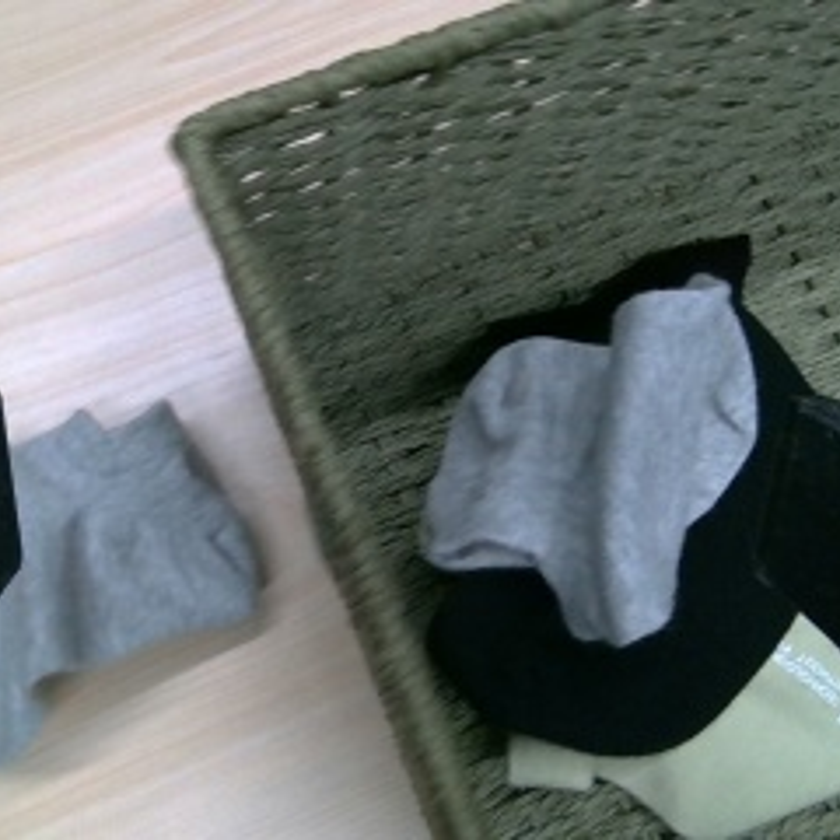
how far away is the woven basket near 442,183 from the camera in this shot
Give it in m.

I'd estimate 0.204 m.

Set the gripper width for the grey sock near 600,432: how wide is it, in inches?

My estimate is 3.0 in.

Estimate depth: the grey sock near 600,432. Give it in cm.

Depth: 18.9 cm.

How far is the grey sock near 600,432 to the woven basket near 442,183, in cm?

7.8 cm

